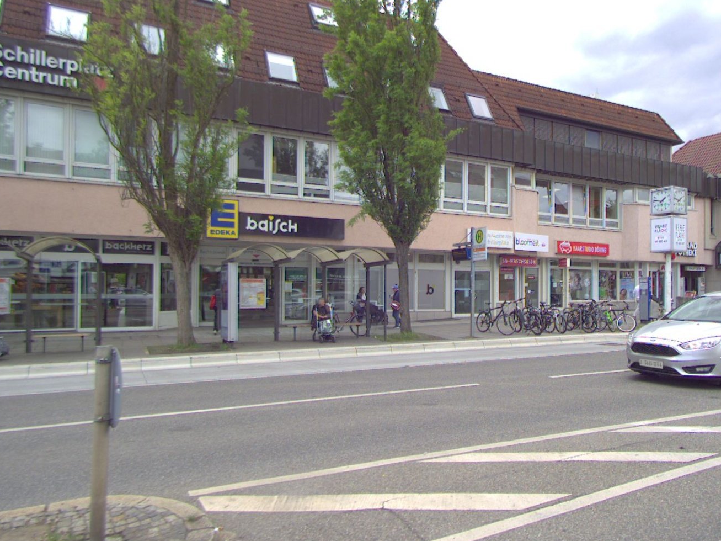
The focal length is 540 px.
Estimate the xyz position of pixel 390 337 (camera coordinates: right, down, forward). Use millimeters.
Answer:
(949, 1947, 16489)

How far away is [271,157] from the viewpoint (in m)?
21.5

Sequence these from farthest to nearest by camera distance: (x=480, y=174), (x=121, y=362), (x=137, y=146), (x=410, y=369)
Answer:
(x=480, y=174)
(x=137, y=146)
(x=121, y=362)
(x=410, y=369)

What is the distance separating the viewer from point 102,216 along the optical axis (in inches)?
718

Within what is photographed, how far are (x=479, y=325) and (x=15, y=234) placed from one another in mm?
15492

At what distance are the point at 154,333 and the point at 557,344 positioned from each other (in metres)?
12.3

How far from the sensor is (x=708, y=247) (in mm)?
32769

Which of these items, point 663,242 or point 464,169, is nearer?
point 663,242

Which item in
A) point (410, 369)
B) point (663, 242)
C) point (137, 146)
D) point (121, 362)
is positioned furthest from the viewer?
point (663, 242)

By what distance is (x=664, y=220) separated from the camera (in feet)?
66.2

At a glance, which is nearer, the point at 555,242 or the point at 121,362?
the point at 121,362

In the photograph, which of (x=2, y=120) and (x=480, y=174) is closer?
(x=2, y=120)

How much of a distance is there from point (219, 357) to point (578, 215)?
22077 mm

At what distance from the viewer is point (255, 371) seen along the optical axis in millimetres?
10285

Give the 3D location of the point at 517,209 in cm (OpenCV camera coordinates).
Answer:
(761, -284, 2574)

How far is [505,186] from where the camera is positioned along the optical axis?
24882mm

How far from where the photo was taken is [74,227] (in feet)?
58.8

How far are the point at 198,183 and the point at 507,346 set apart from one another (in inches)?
360

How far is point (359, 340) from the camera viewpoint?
602 inches

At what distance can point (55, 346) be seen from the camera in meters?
14.8

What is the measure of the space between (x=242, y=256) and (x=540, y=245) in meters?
14.0

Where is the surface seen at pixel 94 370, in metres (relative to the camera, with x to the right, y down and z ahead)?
(-5.36, 1.96, 11.53)

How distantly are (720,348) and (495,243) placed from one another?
658 inches
